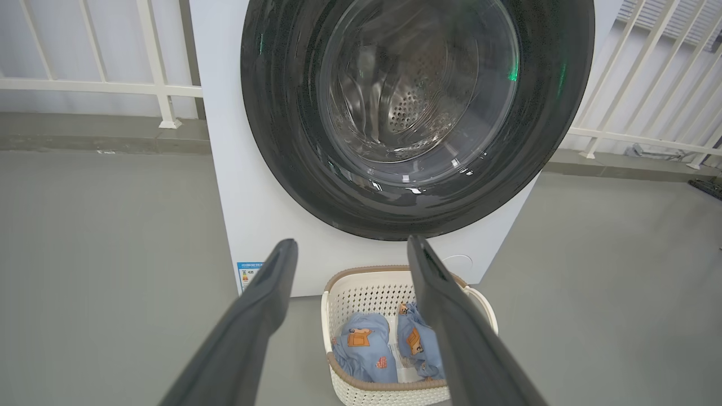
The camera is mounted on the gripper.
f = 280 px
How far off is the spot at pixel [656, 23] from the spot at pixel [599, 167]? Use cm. 71.3
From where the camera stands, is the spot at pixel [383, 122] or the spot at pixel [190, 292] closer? spot at pixel [383, 122]
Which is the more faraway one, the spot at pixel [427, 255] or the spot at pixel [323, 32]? spot at pixel [323, 32]
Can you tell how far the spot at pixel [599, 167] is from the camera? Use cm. 145.6
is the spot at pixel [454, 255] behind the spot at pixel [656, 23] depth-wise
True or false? false
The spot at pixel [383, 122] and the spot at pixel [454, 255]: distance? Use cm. 33.9
